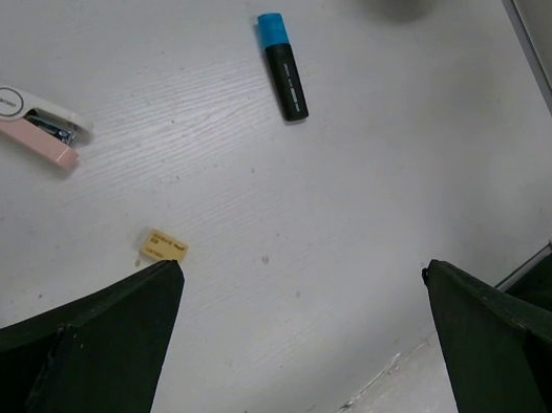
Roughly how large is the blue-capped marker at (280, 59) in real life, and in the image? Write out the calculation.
True size ≈ 10.5 cm
Opposite edges: (267, 14), (298, 120)
Size in pixels = √((298 − 267)² + (120 − 14)²) = 110 px
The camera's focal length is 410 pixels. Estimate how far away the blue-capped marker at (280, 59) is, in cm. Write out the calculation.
Distance from the camera = focal length × true size ÷ size in pixels = 410 × 10.5 ÷ 110 = 39.1 cm
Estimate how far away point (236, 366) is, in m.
0.356
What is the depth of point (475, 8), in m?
0.543
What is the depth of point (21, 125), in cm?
29.2
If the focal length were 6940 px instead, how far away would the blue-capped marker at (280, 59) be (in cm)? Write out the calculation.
Distance from the camera = focal length × true size ÷ size in pixels = 6940 × 10.5 ÷ 110 = 662.5 cm
